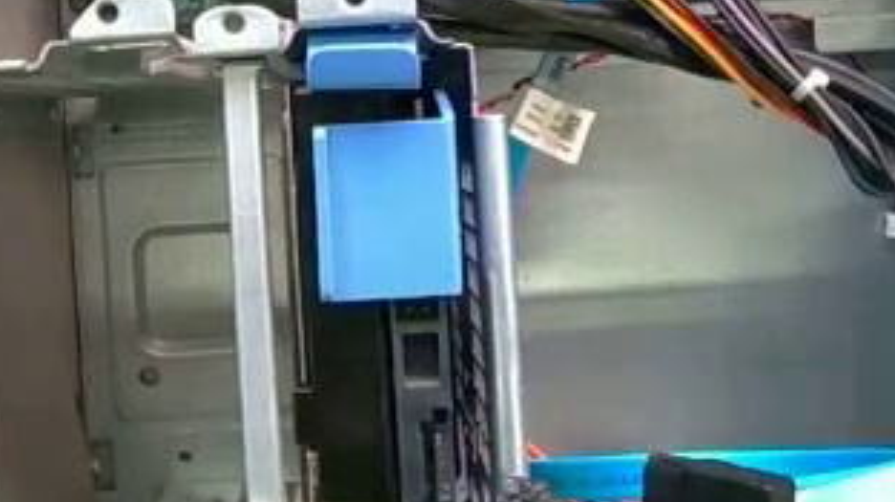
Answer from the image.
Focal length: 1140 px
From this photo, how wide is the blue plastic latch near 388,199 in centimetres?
About 2.1 centimetres, judging by the image.
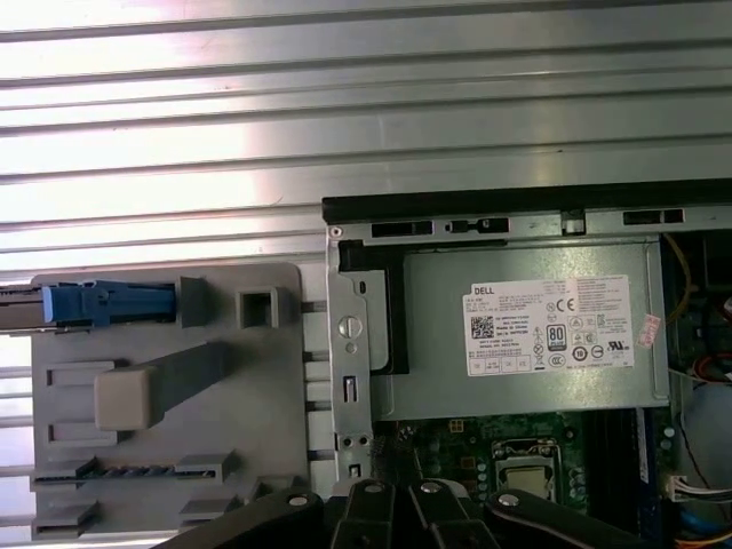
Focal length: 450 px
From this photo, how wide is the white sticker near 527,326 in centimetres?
About 4.1 centimetres, judging by the image.
